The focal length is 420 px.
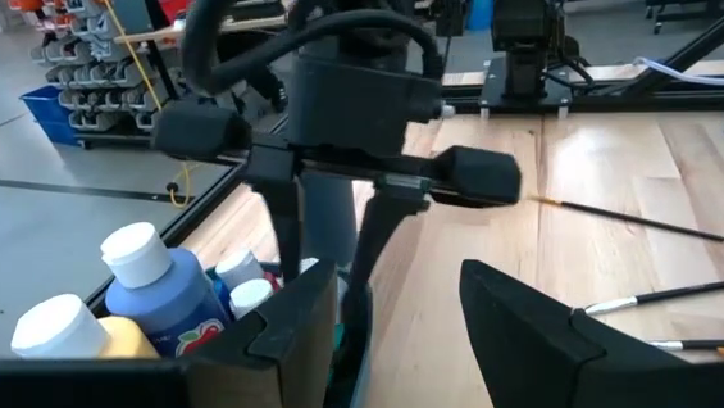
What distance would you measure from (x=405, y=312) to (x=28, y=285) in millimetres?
2230

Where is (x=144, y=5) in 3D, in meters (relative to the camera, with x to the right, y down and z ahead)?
(-1.172, -1.064, 2.227)

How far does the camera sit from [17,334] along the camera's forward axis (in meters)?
0.16

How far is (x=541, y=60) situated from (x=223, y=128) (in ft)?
1.69

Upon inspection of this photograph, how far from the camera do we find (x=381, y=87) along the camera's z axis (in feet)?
0.51

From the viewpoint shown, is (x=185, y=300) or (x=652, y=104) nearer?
(x=185, y=300)

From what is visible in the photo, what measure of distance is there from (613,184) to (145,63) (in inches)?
114.54

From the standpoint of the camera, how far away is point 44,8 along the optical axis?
2.65m

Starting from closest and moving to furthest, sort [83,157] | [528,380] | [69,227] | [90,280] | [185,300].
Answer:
1. [528,380]
2. [185,300]
3. [90,280]
4. [69,227]
5. [83,157]

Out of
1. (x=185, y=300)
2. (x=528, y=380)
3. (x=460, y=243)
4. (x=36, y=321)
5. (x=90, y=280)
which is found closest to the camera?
(x=528, y=380)

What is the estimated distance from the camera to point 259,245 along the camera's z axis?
458 millimetres

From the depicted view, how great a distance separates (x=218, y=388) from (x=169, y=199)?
99.55 inches

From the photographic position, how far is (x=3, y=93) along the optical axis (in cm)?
409.1

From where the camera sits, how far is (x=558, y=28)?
0.55 meters

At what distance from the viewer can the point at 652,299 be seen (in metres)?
0.31

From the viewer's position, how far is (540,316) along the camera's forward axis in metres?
0.07

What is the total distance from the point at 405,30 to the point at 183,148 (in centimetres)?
11.4

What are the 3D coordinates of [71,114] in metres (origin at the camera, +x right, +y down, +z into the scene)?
(-2.138, -0.654, 3.034)

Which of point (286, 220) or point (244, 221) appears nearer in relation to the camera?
point (286, 220)

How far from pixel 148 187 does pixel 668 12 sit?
413.0cm

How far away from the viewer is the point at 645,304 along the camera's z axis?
31.4 cm

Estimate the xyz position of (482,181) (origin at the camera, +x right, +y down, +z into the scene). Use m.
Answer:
(0.061, -0.011, 0.209)

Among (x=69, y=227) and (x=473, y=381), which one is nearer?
(x=473, y=381)
